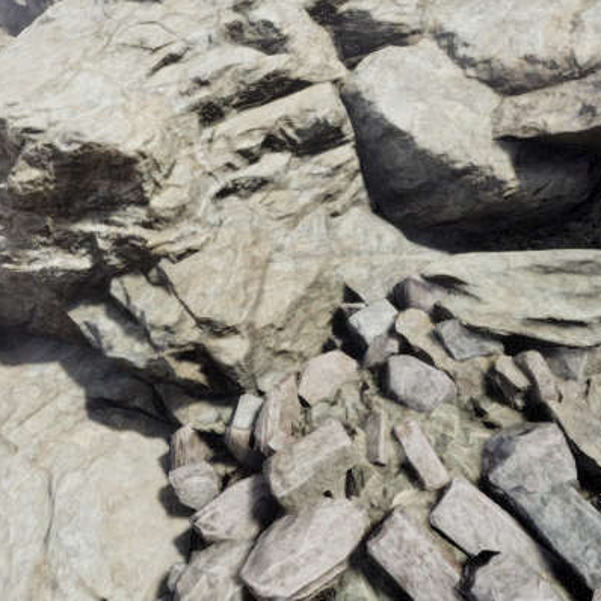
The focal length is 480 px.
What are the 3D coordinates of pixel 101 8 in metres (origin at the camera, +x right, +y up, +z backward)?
(-3.24, 4.79, -7.10)

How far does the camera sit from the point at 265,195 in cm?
724

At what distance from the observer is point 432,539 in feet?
15.7

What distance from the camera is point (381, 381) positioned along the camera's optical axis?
635 centimetres

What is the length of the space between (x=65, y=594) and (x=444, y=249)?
686 centimetres

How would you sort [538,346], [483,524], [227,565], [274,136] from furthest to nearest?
[274,136]
[538,346]
[227,565]
[483,524]

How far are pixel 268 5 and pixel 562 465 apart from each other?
696 centimetres

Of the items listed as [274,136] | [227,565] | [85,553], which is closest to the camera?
[227,565]

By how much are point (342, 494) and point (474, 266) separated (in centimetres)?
321

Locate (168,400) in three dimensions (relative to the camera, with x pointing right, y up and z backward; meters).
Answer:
(-2.05, -1.50, -7.37)

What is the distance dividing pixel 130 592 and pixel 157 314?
3.36 metres

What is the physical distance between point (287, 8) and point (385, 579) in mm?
7509

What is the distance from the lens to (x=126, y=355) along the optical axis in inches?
265

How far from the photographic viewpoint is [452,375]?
5921 millimetres

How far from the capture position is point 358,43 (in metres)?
8.07

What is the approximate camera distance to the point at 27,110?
5.81 meters

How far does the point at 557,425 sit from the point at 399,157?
404 cm

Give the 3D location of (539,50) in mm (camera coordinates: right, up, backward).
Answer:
(3278, 3507, -6884)

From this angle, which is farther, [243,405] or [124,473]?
[124,473]

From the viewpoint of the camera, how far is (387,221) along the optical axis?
7807 millimetres

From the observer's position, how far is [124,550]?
6.38 meters

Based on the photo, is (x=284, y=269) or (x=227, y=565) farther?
(x=284, y=269)

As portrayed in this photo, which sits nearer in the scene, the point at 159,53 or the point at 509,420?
the point at 509,420
